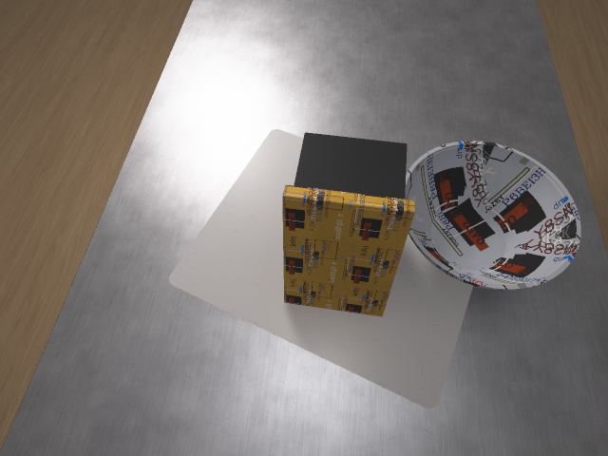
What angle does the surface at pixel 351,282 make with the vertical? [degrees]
~13°
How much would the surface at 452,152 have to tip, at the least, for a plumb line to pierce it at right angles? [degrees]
~68°
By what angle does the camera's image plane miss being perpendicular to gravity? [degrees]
~30°
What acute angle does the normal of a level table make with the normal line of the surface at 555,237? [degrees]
~58°
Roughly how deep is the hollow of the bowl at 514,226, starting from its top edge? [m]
~0.074 metres
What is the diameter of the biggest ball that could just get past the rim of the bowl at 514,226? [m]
~0.201 metres
